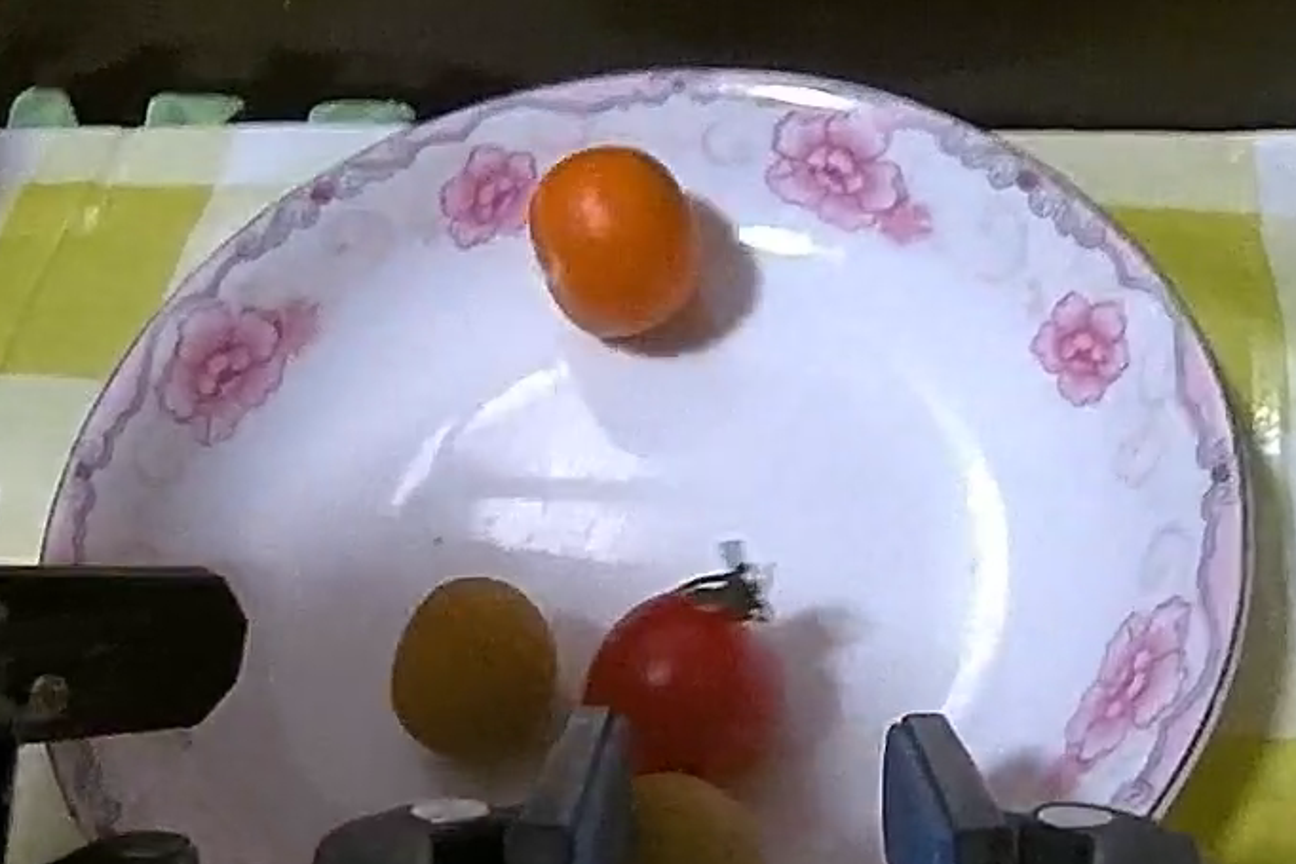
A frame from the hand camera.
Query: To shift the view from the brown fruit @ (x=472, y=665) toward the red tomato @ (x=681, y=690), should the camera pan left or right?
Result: right
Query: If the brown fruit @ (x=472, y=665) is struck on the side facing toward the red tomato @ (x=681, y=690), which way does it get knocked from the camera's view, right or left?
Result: left
